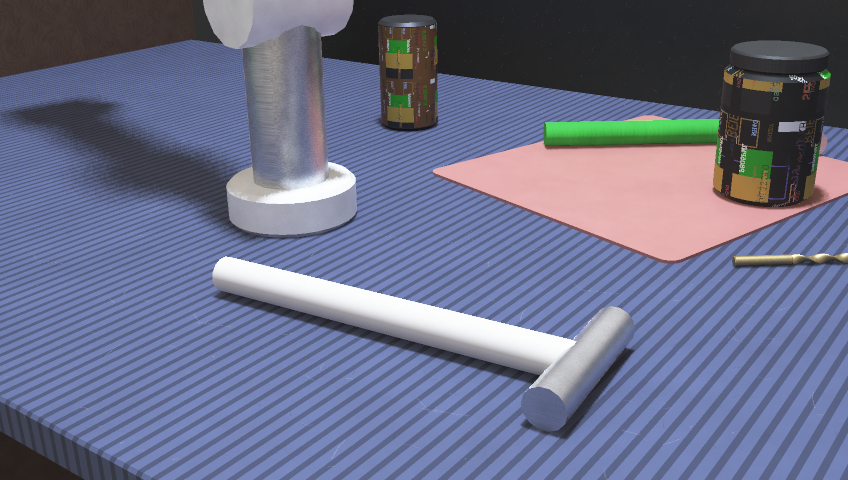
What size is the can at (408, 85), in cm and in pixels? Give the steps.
Physical size: about 12.7 cm
Endpoints: (407, 15), (409, 130)
Size in pixels = sqrt((409 - 407)^2 + (130 - 15)^2) = 115 px
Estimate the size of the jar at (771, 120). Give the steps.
Physical size: about 14.2 cm
Endpoints: (763, 206), (780, 41)
Size in pixels = sqrt((780 - 763)^2 + (206 - 41)^2) = 166 px
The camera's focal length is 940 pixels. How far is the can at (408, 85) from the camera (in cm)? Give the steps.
Distance = focal length * physical size / size in pixels = 940 * 12.7 / 115 = 103.8 cm
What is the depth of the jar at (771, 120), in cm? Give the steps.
Distance = focal length * physical size / size in pixels = 940 * 14.2 / 166 = 80.4 cm
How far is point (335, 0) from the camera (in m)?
0.737
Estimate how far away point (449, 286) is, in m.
0.679
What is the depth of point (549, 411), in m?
0.500
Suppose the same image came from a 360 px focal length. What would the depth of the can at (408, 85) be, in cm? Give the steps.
Distance = focal length * physical size / size in pixels = 360 * 12.7 / 115 = 39.8 cm
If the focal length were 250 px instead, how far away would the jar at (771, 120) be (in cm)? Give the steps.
Distance = focal length * physical size / size in pixels = 250 * 14.2 / 166 = 21.4 cm
